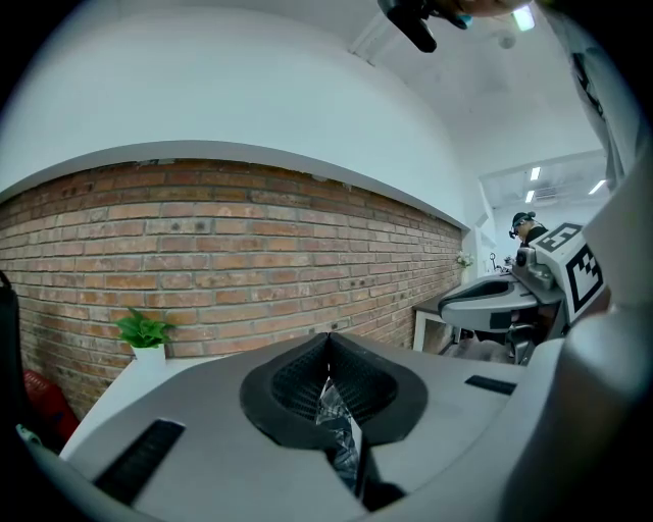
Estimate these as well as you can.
[INFO] the surface at (205, 162) depth: 43.7cm.
[INFO] point-to-point distance the surface at (205, 162)–the surface at (395, 203): 107.0cm.
[INFO] deeper object, the surface at (462, 227) vs the surface at (395, 203): The surface at (462, 227).
[INFO] the surface at (309, 129) camera range: 49.2cm.
[INFO] the surface at (462, 227) → the surface at (452, 258) length: 49.7cm.
[INFO] the surface at (452, 258) z distance from camera: 154.7cm.
[INFO] depth to the surface at (225, 208): 48.6cm.
